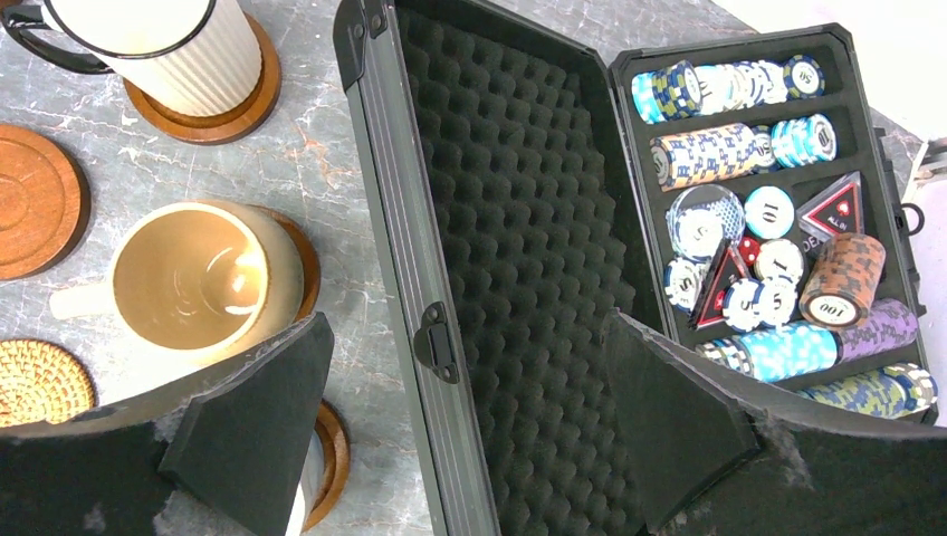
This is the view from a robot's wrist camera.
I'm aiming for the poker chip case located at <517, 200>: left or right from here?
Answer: right
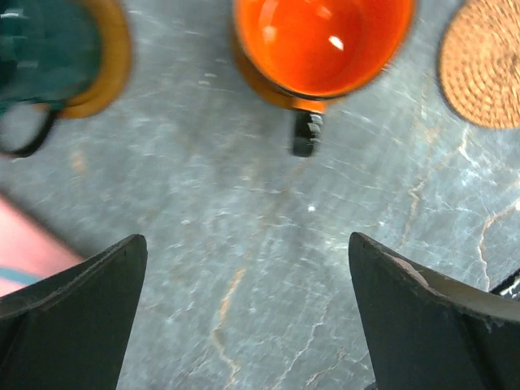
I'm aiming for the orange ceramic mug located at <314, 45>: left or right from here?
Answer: right
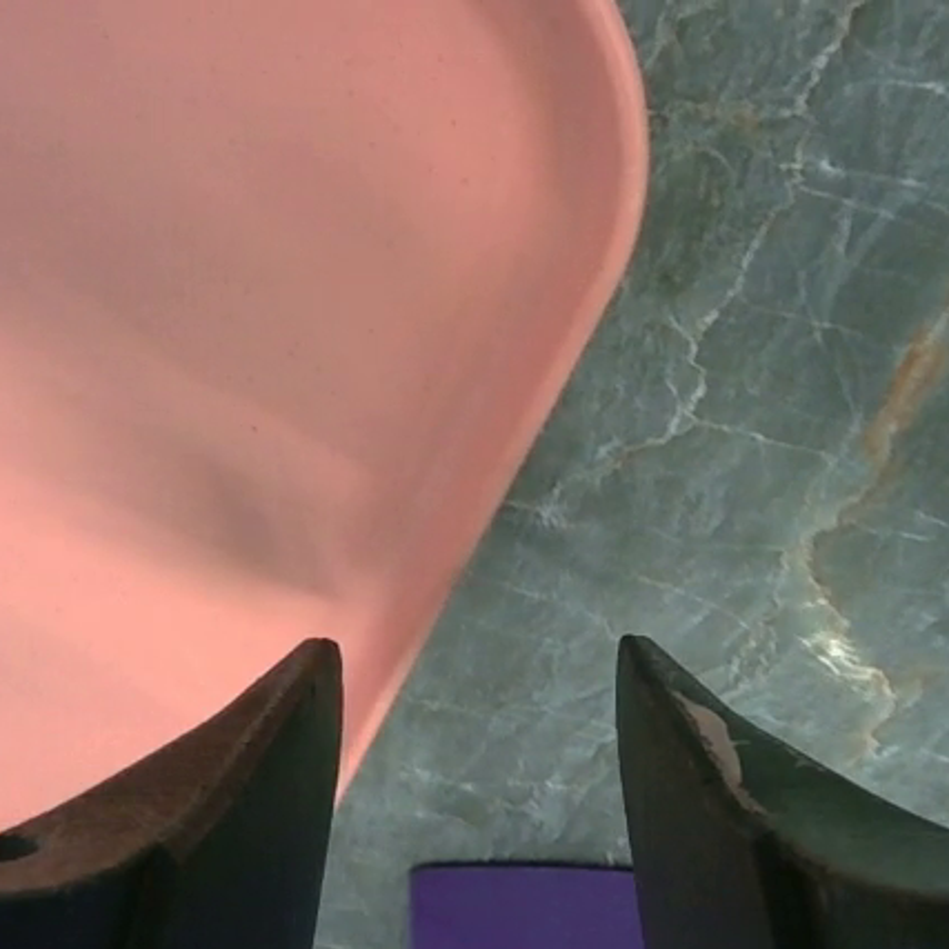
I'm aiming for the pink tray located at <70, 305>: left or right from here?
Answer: left
